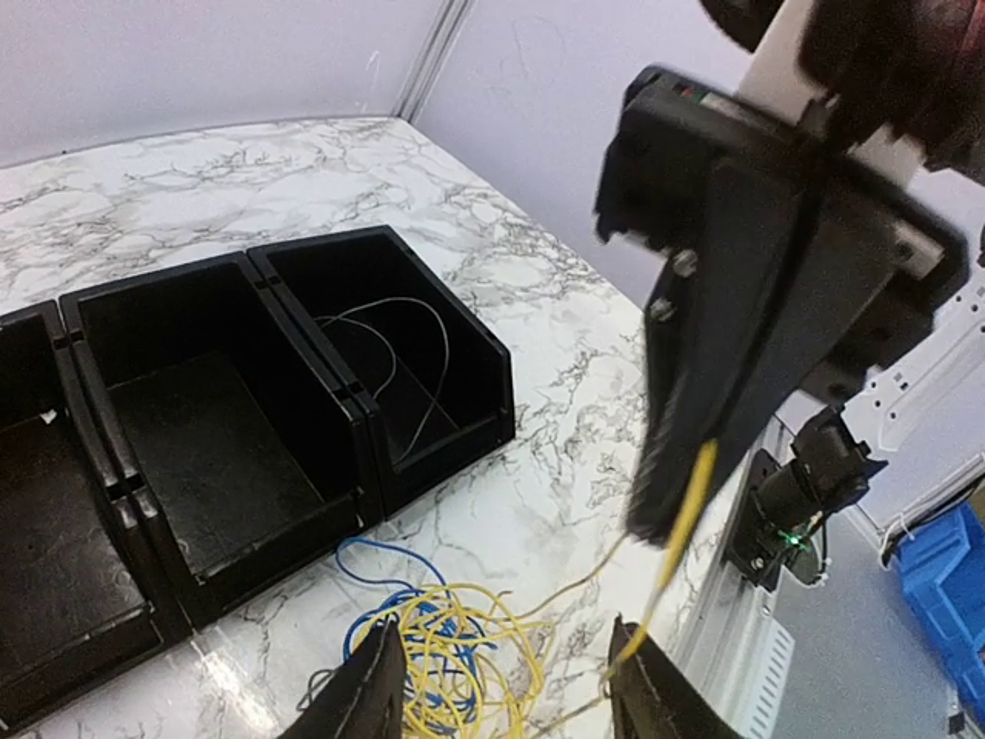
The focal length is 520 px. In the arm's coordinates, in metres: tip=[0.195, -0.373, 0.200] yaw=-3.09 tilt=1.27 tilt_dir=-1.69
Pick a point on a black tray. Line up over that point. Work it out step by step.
Black tray: pixel (327, 276)
Where the gripper would land: (335, 728)
Offset right in the picture: about -0.071 m
Offset up in the picture: about 0.278 m
Picture right, in the arm's axes = (cos(yaw), sin(yaw)) = (cos(-3.09), sin(-3.09)) = (-0.999, -0.052)
Picture up, in the arm's axes = (-sin(yaw), cos(yaw)) = (0.052, -0.999)
Move = offset right * picture right + offset up * picture up = -0.071 * (-0.999, -0.052) + 0.278 * (0.052, -0.999) = (0.085, -0.274) m
Target = tip + move = (0.195, -0.373) + (0.085, -0.274) = (0.280, -0.647) m
Length of the move = sqrt(0.085^2 + (-0.274)^2) = 0.287 m
Lined up before moving (within 0.02 m)? 0.287 >= 0.02, so no
